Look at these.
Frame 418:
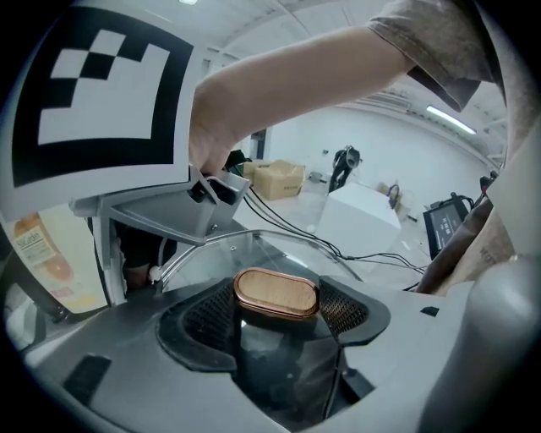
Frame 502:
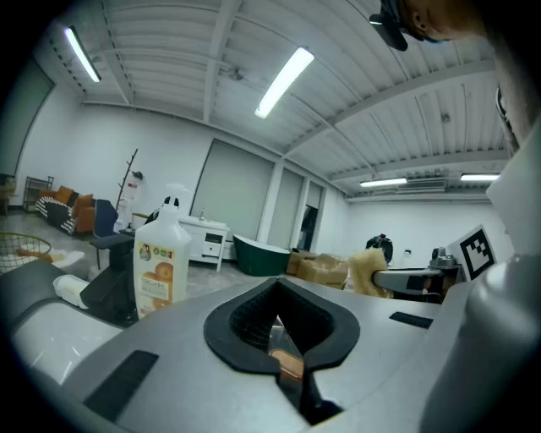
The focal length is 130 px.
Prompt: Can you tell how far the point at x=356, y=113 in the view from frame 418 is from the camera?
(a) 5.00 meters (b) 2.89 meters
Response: b

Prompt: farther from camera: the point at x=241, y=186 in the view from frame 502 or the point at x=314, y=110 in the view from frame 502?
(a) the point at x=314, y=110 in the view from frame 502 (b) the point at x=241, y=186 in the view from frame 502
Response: b

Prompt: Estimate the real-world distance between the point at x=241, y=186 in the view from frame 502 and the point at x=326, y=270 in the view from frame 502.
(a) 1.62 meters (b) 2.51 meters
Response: b

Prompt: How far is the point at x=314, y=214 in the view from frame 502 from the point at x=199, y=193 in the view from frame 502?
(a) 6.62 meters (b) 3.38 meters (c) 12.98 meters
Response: b

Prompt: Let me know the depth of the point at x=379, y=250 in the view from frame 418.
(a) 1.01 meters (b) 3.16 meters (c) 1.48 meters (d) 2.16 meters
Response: a

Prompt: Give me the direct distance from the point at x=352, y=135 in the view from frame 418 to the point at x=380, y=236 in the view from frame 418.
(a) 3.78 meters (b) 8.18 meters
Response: a

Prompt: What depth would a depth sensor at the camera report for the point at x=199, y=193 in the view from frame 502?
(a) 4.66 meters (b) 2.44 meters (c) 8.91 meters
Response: b

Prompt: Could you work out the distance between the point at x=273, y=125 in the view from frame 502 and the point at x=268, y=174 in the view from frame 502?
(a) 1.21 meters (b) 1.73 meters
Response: a

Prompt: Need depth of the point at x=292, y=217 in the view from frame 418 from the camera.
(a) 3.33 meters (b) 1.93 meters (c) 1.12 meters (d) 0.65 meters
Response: b

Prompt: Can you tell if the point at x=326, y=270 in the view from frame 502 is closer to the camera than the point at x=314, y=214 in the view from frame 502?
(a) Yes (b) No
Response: a

